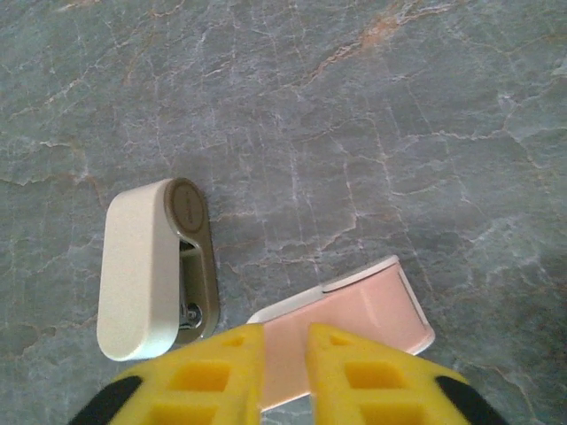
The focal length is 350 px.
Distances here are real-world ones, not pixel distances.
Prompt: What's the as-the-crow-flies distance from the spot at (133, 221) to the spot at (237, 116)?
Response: Straight line: 2.5 inches.

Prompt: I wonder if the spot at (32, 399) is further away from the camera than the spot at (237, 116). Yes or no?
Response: yes

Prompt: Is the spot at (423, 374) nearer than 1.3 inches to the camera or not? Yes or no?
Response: no

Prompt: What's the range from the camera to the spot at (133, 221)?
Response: Looks like 4.8 inches.

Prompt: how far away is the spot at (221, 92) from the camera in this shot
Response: Close to 6.1 inches.

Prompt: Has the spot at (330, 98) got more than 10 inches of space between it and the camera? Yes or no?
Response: no

